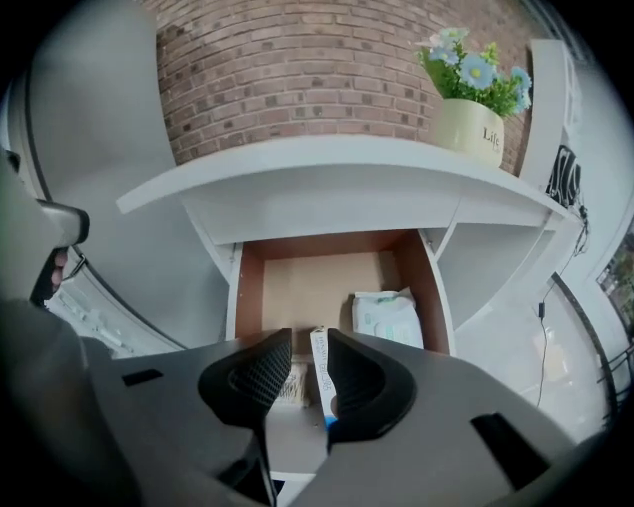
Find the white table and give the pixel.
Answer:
(325, 158)

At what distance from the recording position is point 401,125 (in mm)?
476

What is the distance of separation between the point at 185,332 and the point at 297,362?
338mm

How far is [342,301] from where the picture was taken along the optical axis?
0.886 ft

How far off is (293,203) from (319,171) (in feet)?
0.115

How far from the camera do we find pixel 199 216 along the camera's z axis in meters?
0.122

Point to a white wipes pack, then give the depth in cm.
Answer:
(389, 318), 20.9 cm

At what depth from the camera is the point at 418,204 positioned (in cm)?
13.6

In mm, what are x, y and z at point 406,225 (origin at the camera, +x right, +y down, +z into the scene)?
(102, -32, 157)

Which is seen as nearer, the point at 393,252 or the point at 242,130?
the point at 393,252

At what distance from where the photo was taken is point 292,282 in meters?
0.281

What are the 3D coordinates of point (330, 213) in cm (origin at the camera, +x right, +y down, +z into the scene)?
(1.3, -3.7, 13.9)

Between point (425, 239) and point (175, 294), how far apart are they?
0.640 metres

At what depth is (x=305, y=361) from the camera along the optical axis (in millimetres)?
213

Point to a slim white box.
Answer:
[319,373]

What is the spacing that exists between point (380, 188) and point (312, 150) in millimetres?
82

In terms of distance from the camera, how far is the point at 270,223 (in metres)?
0.140

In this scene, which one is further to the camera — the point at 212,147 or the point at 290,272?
the point at 212,147

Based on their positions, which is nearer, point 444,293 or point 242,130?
point 444,293

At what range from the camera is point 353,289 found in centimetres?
27.9

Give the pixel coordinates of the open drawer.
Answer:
(248, 296)
